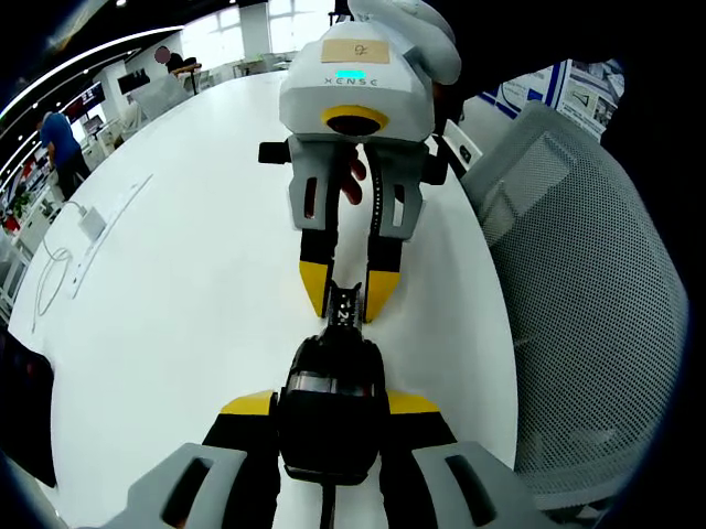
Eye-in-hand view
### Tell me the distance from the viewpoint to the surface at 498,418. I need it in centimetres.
14.0 centimetres or so.

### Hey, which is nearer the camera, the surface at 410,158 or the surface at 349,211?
the surface at 410,158

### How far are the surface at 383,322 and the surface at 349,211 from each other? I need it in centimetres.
I get 13.5 centimetres.

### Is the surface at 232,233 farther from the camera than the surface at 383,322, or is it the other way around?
The surface at 232,233 is deeper.

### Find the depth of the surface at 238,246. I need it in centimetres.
It's about 23.1 centimetres away.

